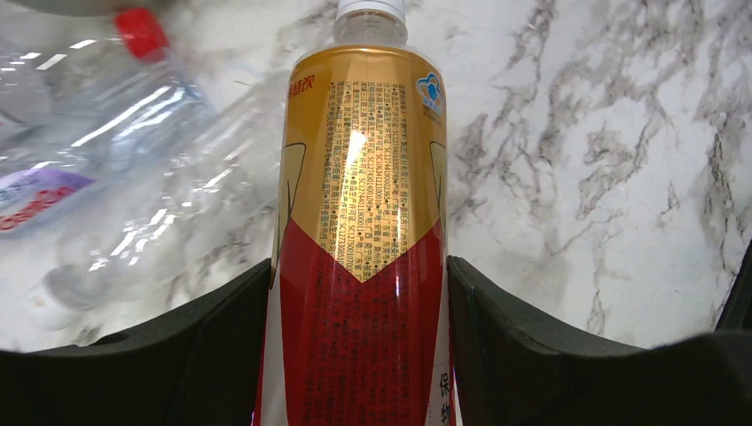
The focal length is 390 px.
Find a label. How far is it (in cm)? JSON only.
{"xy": [32, 188], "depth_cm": 22.4}
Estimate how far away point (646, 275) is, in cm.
26.6
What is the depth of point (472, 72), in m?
0.28
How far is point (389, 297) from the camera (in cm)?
11.3
